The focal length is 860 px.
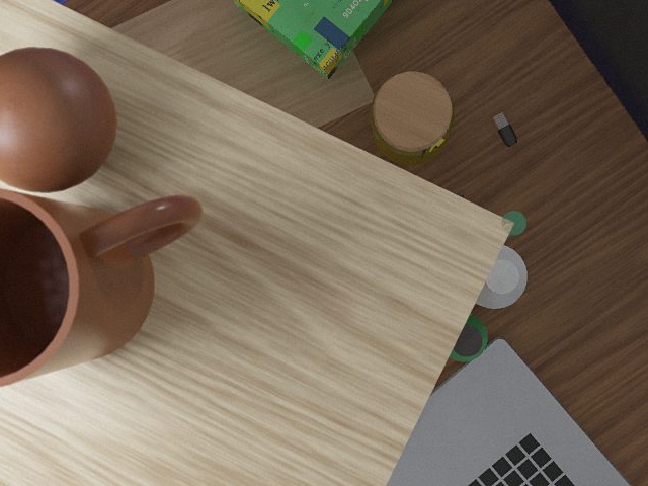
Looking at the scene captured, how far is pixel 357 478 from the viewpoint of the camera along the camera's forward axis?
0.359m

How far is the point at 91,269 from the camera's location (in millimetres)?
294

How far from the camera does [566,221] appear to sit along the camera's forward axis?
36.87 inches

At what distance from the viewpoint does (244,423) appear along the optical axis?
1.192 ft

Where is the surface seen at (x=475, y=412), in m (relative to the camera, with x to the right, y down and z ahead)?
(0.163, 0.182, 0.926)

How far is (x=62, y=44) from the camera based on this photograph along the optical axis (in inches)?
14.76

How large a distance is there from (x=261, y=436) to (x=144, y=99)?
0.496 feet

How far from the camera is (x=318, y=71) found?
961 mm

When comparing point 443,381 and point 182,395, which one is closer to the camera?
point 182,395

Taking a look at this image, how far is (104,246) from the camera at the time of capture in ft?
0.961

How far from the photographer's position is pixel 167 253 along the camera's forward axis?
36.8cm

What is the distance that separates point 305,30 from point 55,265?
601 millimetres

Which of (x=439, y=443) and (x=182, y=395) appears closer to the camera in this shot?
(x=182, y=395)

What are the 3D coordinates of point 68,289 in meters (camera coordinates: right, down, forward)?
(-0.107, 0.019, 0.367)

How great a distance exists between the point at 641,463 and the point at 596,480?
54 mm

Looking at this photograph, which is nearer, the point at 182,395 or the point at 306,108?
the point at 182,395

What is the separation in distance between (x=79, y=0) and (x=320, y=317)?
29.50 inches
